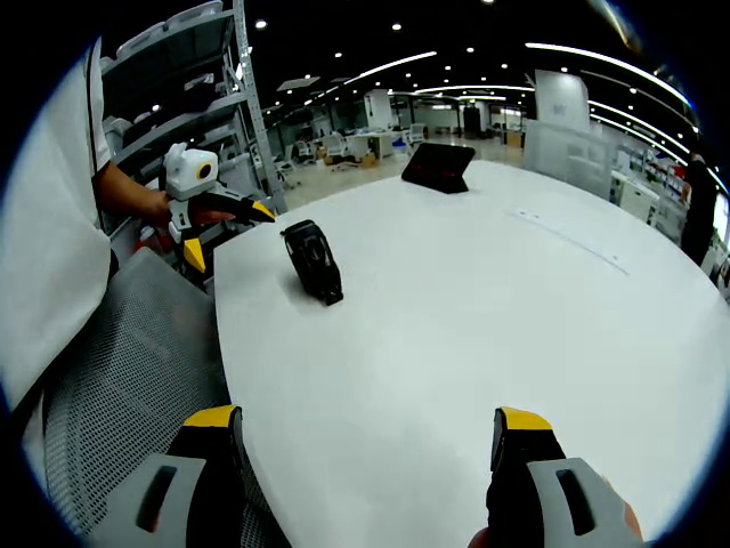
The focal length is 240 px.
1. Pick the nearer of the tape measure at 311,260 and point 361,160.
The tape measure at 311,260 is in front.
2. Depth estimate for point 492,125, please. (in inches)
Around 170.0 in.
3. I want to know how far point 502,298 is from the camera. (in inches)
Its depth is about 9.6 in.
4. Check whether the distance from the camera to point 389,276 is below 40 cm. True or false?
True
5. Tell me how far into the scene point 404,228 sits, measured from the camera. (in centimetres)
Roughly 40.1 cm.
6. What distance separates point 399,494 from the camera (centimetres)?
Roughly 12.3 cm from the viewpoint.
